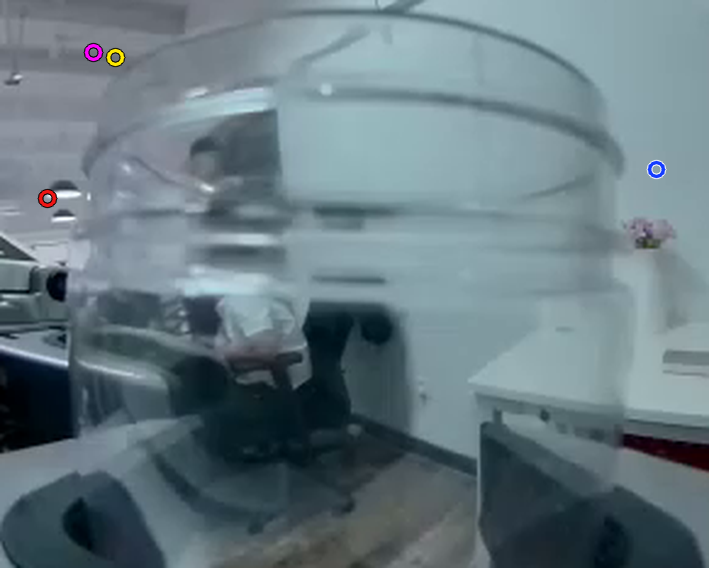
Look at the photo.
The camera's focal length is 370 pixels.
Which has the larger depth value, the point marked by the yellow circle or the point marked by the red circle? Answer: the point marked by the red circle
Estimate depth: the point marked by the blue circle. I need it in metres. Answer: approximately 0.88 m
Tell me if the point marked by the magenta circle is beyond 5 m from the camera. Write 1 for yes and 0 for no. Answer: 0
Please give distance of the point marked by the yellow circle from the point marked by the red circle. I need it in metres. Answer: approximately 2.66 m
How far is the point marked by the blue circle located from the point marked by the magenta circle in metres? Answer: approximately 4.79 m
